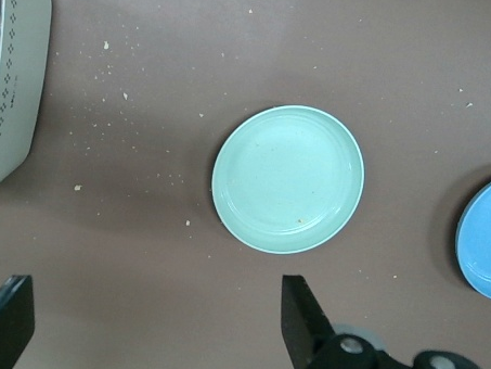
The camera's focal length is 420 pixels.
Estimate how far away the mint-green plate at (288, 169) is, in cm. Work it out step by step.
Actual span ~ 20.1 cm
Edges: (233, 234), (342, 124)
Span in the image = sqrt((342 - 233)**2 + (234 - 124)**2) = 155 px
Depth = focal length * actual span / span in the image = 420 * 20.1 / 155 = 54.5 cm
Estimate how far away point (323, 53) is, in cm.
53.2
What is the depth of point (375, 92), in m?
0.546
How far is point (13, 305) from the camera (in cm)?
13.2
